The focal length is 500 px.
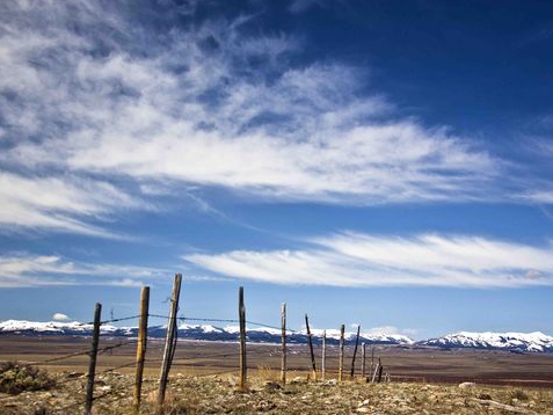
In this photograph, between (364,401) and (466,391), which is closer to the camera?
(364,401)

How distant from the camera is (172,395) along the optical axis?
1393cm

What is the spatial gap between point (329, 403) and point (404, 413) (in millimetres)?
2171

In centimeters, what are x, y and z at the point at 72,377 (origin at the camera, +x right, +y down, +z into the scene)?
(-714, 595, 1734)

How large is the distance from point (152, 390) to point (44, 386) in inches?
121

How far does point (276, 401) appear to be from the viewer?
14784 mm

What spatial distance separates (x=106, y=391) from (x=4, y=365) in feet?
11.2

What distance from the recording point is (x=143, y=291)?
12.7 m

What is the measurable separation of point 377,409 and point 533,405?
246 inches

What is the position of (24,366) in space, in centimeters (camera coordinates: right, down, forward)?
(-735, 466, 1446)

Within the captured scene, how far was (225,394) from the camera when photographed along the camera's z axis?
15.4 meters

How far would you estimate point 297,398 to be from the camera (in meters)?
15.8

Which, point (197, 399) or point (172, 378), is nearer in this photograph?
point (197, 399)

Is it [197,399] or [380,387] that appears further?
[380,387]

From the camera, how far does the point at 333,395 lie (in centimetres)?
1659

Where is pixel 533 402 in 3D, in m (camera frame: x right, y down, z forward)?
(9.02, 6.86, 17.54)

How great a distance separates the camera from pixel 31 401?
40.2ft

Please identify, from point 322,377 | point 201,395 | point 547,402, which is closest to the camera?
point 201,395

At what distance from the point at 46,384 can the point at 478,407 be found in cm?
1318

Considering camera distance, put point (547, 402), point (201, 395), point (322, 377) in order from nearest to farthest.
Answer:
point (201, 395) → point (547, 402) → point (322, 377)

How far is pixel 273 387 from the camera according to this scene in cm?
1749

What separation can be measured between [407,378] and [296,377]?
177 feet

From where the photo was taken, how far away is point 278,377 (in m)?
22.0
